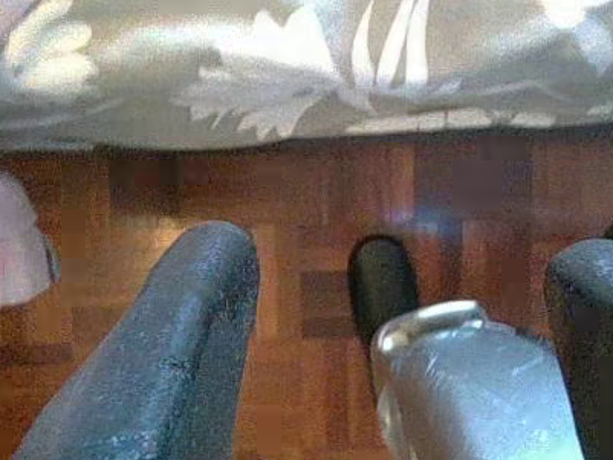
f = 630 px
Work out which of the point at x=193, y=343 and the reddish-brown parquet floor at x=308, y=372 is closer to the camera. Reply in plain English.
The point at x=193, y=343 is closest.
